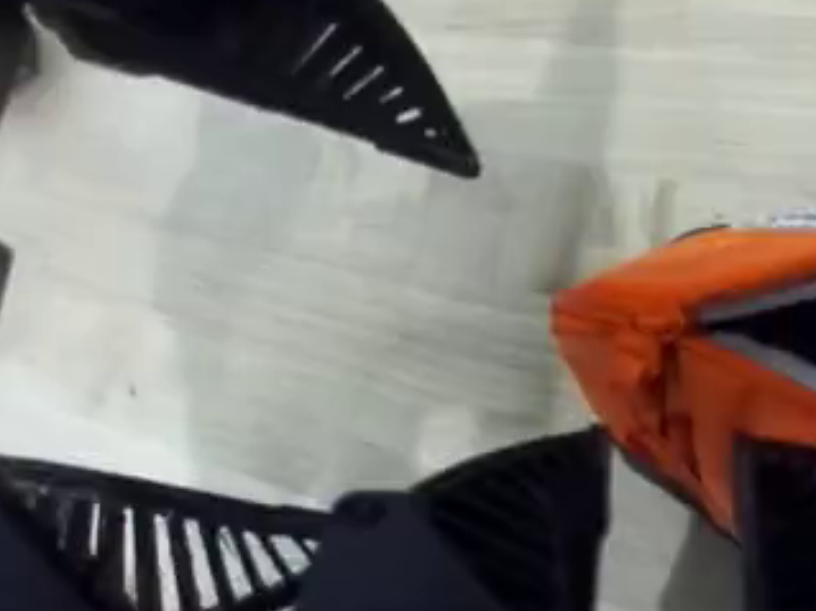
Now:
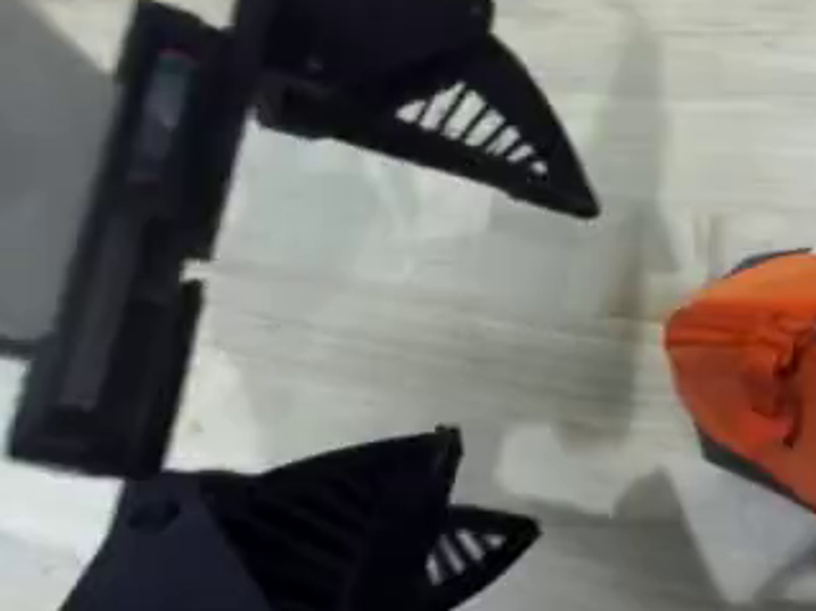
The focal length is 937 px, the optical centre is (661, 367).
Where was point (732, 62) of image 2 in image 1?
[698, 5]
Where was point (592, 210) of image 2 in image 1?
[475, 170]
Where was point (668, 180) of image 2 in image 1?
[617, 139]
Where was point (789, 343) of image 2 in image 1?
[657, 335]
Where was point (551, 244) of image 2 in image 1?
[487, 209]
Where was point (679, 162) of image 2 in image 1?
[630, 119]
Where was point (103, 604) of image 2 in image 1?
on the gripper
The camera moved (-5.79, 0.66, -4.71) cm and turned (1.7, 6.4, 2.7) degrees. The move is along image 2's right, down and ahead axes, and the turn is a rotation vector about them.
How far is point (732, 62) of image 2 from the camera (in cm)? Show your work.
Same point in image 1: (698, 5)
Lens distortion: small
With the camera's turn undone = (698, 5) rotated by (-1.7, -6.4, -2.7) degrees = (577, 37)
Parallax in x = 577 - 732 = -155 px
Pixels from centre = 577 - 661 = -84 px
Depth = (focal length * move right - pixels from centre * move ahead) / parallax = (937 * (-5.79) - (-84) * (-4.71)) / (-155) = (-5425.23 - 395.64) / (-155) = -5820.87 / (-155) = 37.6 cm
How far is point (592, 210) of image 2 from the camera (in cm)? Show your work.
Same point in image 1: (475, 170)
Lens distortion: small
With the camera's turn undone = (475, 170) rotated by (-1.7, -6.4, -2.7) degrees = (356, 205)
Parallax in x = 356 - 592 = -236 px
Pixels from centre = 356 - 661 = -305 px
Depth = (focal length * move right - pixels from centre * move ahead) / parallax = (937 * (-5.79) - (-305) * (-4.71)) / (-236) = (-5425.23 - 1436.55) / (-236) = -6861.78 / (-236) = 29.1 cm
